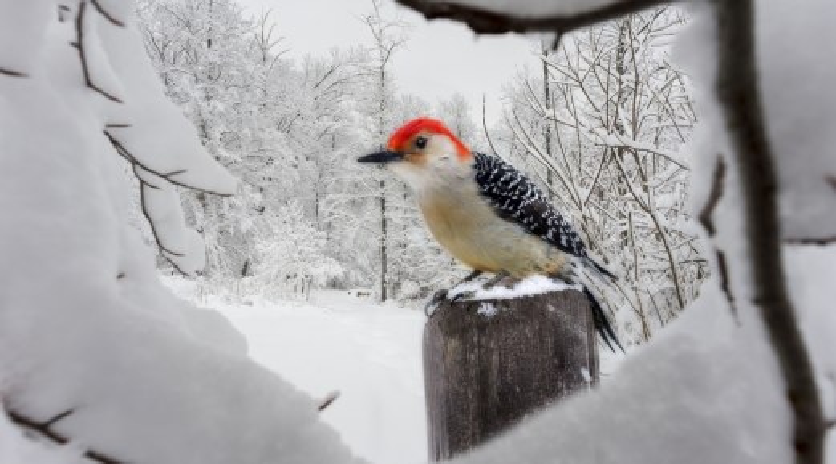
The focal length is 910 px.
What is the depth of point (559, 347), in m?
0.387
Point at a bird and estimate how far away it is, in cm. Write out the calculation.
Pixel: (490, 211)
Edge pixels: (390, 137), (621, 349)
Span in the image = √((621 - 390)² + (349 - 137)²) = 314 px
Real span ≈ 20.0 cm
Depth = focal length · real span / span in the image = 910 · 20.0 / 314 = 58.0 cm
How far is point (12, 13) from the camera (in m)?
0.258
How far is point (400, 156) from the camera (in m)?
0.582
